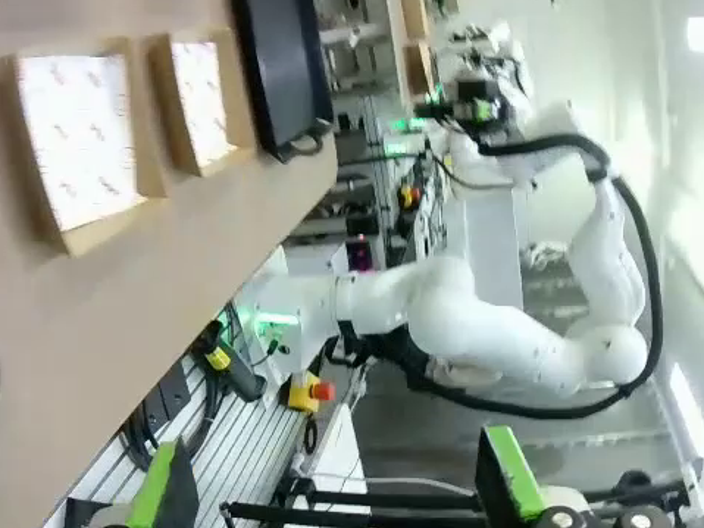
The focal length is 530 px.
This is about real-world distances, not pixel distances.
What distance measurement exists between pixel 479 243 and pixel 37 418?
7.908 feet

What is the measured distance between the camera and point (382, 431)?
4212 millimetres

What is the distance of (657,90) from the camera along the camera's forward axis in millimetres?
3409

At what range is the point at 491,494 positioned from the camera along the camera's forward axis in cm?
11.5

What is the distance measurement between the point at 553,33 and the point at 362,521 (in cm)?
446.9

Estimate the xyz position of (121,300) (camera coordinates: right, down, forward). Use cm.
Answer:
(-19.1, 3.0, 41.3)

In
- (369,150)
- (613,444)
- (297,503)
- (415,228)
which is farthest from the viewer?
(613,444)

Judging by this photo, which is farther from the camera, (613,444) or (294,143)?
(613,444)

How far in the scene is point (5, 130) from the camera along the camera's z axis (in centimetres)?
29.7

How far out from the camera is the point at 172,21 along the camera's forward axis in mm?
506

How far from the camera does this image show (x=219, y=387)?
831 mm

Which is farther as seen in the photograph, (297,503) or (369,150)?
(369,150)

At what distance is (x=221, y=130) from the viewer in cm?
57.8

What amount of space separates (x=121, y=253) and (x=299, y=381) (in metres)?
0.708

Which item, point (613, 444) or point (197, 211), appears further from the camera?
point (613, 444)

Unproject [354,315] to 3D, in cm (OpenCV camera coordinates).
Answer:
(0.5, 9.0, 93.2)

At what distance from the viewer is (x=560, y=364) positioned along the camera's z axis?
32.53 inches

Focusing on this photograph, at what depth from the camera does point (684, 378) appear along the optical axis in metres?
3.211

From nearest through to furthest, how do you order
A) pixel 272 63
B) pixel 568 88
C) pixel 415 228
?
pixel 272 63 → pixel 415 228 → pixel 568 88

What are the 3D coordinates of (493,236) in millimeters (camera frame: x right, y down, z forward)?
(690, -137, 2543)

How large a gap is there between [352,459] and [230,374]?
606mm

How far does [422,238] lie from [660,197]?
223.6cm

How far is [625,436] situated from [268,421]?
313.8cm
